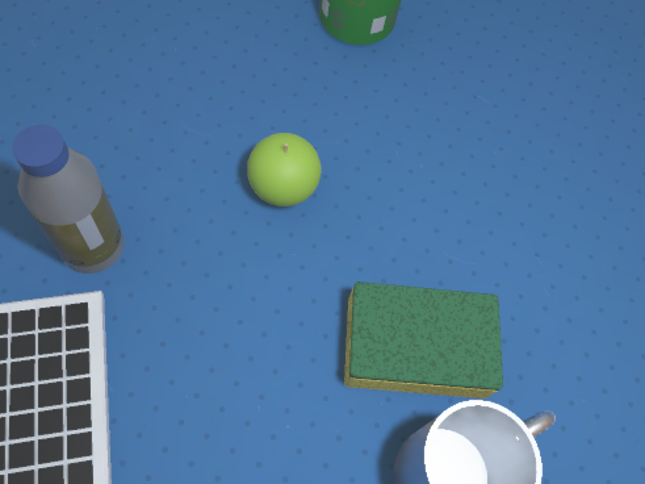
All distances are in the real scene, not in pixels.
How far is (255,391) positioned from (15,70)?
1.198ft

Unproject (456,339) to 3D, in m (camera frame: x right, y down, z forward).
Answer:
(0.099, 0.072, 0.491)

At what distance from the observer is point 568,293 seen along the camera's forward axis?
55.6cm

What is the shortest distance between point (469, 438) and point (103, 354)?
10.88 inches

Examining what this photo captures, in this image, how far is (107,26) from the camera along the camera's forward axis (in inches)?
24.71

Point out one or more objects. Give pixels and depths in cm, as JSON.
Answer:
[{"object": "mug", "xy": [470, 467], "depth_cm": 48.7}, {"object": "bottle", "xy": [67, 200], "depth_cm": 42.8}, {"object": "sponge", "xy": [423, 341], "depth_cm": 48.9}]

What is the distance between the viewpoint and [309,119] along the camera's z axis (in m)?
0.605

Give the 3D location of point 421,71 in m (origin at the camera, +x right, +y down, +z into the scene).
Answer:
(0.096, -0.165, 0.640)

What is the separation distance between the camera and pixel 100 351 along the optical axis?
48.7 cm

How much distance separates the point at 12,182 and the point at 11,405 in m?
0.191

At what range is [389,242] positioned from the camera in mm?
561

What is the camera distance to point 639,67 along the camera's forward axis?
66.7 centimetres

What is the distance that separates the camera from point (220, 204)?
56.1 centimetres

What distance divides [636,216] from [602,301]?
0.095m

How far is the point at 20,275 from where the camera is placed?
1.705ft
